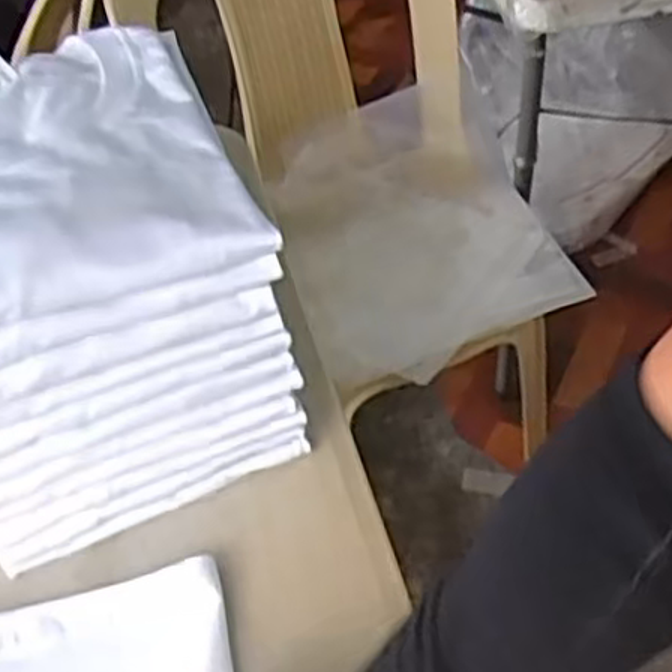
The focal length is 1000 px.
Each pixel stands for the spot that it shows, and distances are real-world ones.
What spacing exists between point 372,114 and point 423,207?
152 mm

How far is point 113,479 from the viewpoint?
0.630m

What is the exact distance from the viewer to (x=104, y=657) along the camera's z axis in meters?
0.594

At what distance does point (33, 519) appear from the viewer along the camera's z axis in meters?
0.622

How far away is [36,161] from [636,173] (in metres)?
1.474

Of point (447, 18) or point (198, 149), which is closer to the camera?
point (198, 149)

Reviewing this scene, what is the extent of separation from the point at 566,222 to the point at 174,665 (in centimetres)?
153.9

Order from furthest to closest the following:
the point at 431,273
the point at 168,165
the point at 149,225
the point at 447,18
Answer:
the point at 447,18, the point at 431,273, the point at 168,165, the point at 149,225

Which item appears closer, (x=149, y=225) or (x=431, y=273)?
(x=149, y=225)

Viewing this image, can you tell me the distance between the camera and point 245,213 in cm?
57.1

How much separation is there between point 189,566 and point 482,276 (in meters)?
0.714

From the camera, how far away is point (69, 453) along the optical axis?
60.4 cm

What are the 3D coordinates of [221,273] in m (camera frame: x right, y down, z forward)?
(-0.062, -0.034, 0.559)

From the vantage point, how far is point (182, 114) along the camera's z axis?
654 mm

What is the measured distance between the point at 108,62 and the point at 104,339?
23.6cm

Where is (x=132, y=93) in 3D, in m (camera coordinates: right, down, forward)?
(-0.132, -0.158, 0.673)

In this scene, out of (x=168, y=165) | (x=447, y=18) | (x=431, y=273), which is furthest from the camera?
(x=447, y=18)

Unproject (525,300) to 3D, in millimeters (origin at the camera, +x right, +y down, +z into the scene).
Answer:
(232, -43, 1209)

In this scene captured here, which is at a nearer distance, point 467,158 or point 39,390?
point 39,390

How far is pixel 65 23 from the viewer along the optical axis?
1342 mm

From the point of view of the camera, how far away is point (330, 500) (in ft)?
2.166

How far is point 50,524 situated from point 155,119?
0.261m

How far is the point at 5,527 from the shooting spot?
61.7 cm
